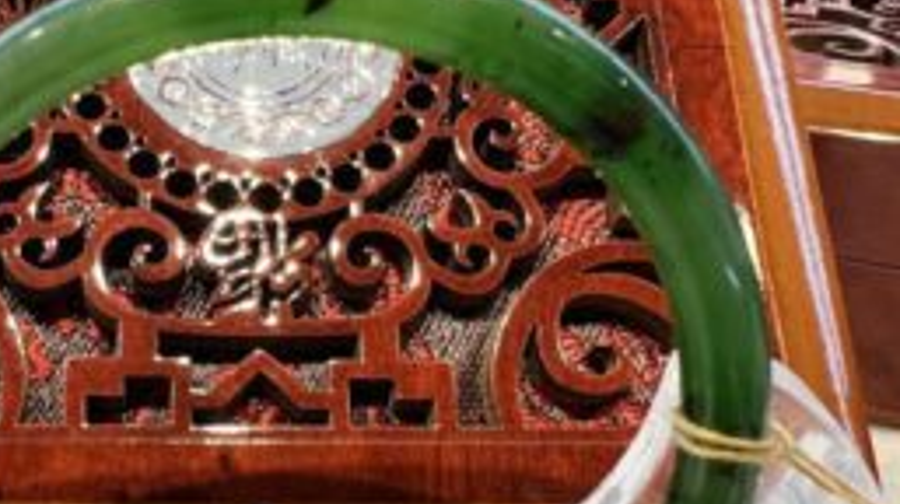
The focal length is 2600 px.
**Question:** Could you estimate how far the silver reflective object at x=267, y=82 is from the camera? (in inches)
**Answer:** Close to 10.3in.

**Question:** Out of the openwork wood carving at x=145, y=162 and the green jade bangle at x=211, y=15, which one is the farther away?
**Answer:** Farther: the openwork wood carving

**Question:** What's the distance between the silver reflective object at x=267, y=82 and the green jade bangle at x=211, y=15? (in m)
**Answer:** My estimate is 0.082m.

